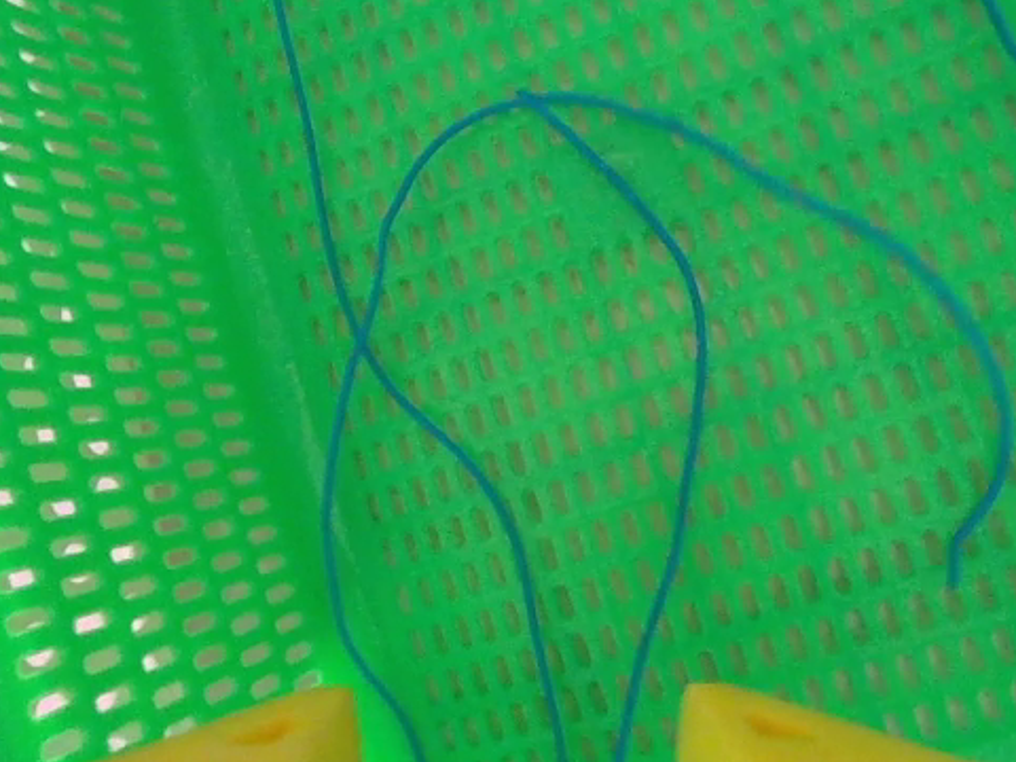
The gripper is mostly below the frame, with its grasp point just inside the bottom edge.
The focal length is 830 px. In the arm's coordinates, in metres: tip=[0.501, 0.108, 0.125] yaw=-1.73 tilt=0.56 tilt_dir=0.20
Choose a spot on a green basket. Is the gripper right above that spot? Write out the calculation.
Green basket: at (73, 329)
Spot straight below the gripper: (612, 593)
Error right in the picture ≈ -0.101 m
Error up in the picture ≈ 0.059 m
Picture right, in the arm's axes = (cos(yaw), sin(yaw)) = (cos(-1.73), sin(-1.73)) = (-0.159, -0.987)
Picture up, in the arm's axes = (-sin(yaw), cos(yaw)) = (0.987, -0.159)
Move = error right × picture right + error up × picture up = -0.101 × (-0.159, -0.987) + 0.059 × (0.987, -0.159) = (0.074, 0.090) m
Goal = tip + move = (0.501, 0.108) + (0.074, 0.090) = (0.575, 0.198) m
Length of the move = √(0.074² + 0.090²) = 0.117 m
Lined up (within 0.02 m)? 0.117 ≥ 0.02, so no
